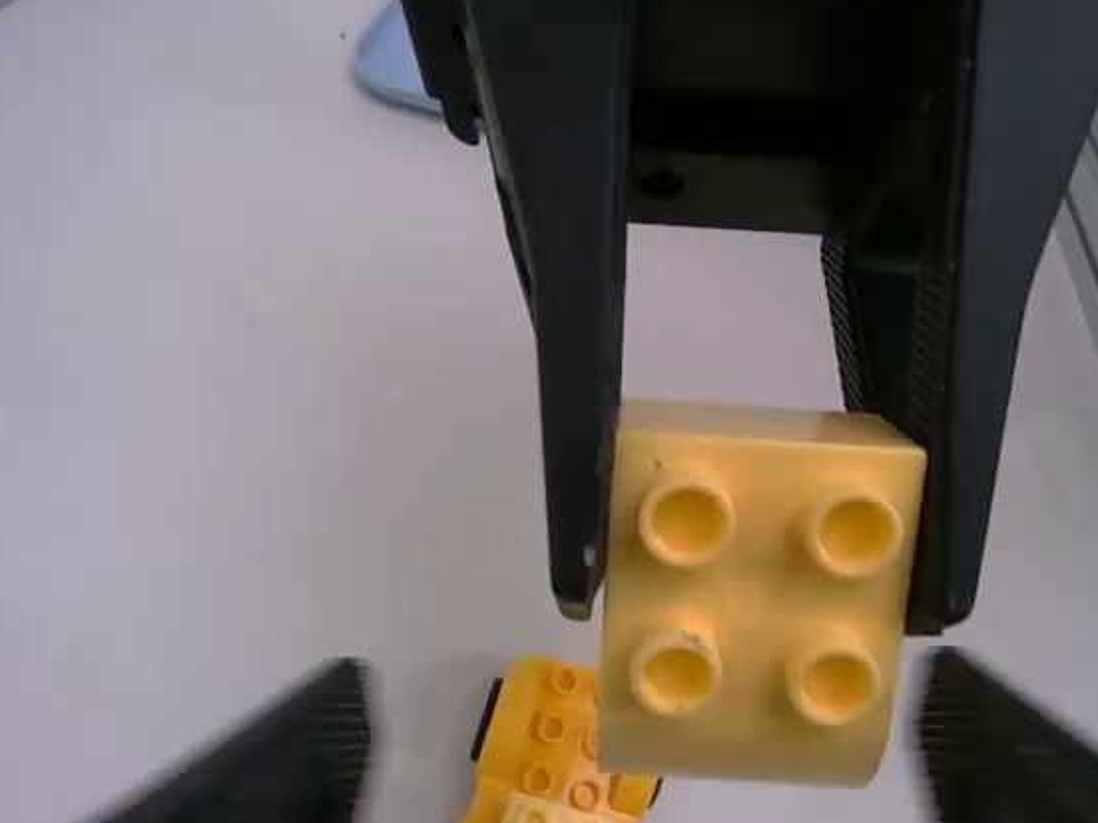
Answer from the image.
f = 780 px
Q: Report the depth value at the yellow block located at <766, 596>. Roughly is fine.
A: 8 centimetres
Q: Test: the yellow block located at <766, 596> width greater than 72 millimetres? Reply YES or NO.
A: NO
